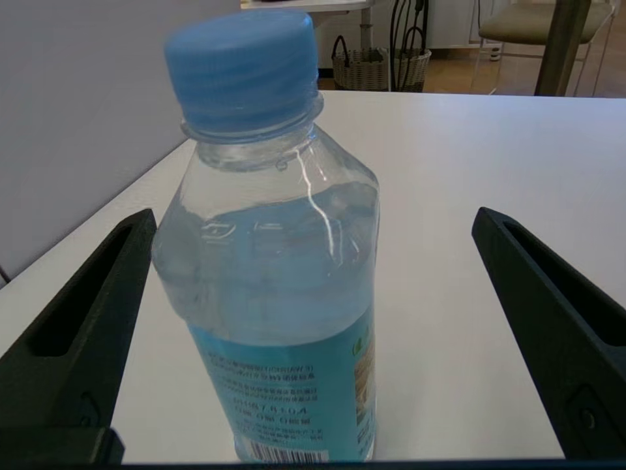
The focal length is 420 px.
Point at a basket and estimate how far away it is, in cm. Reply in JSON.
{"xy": [362, 74], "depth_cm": 178.9}
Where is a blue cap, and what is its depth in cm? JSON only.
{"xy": [243, 56], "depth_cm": 7.9}
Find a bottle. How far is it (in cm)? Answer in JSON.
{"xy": [263, 245], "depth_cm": 9.6}
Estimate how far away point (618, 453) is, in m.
0.068
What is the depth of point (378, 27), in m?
1.938
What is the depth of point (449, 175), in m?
0.346
